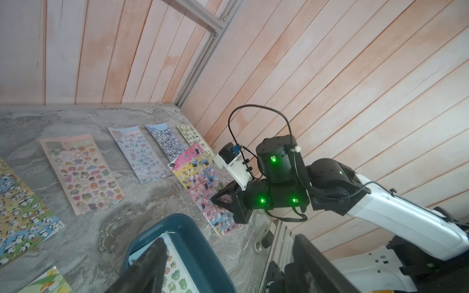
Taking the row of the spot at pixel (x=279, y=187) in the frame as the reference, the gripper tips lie below it.
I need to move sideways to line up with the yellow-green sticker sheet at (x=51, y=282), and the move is 28.0 centimetres to the left.
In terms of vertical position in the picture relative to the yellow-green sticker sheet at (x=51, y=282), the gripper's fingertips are further up.
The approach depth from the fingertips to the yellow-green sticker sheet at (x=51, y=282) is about 7.8 centimetres.
